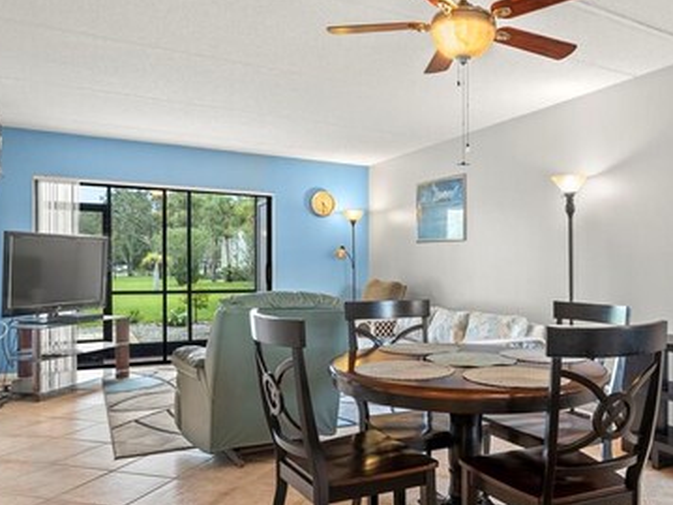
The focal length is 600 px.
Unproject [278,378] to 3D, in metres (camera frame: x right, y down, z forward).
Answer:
(-0.19, 0.42, 2.04)

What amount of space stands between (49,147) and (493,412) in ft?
19.3

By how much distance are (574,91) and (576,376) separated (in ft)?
10.5

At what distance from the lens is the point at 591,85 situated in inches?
162

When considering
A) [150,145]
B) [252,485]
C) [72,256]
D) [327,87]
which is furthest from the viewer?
[150,145]

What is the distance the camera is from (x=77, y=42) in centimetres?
387

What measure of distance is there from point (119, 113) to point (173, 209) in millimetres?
1720

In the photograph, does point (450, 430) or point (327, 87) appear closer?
point (450, 430)

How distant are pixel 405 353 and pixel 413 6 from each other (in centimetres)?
174

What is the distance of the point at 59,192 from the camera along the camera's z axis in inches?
253

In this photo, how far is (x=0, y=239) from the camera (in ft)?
20.5

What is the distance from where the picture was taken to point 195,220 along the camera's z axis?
724 cm

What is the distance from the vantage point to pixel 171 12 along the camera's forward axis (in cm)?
332

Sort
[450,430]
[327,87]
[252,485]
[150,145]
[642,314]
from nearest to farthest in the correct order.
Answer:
[450,430] < [252,485] < [642,314] < [327,87] < [150,145]

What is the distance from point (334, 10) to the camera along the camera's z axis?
10.3 feet

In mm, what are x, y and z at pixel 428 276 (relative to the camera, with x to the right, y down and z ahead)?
(1007, 266, 6461)

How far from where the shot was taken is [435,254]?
6327 millimetres

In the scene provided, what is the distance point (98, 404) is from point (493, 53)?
4007 millimetres

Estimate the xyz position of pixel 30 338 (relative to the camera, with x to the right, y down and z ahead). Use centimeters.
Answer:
(-257, 75, 555)

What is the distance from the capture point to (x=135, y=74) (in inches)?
173

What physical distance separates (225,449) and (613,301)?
274 cm

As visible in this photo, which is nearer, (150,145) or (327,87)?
(327,87)

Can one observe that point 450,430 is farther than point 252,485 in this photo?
No
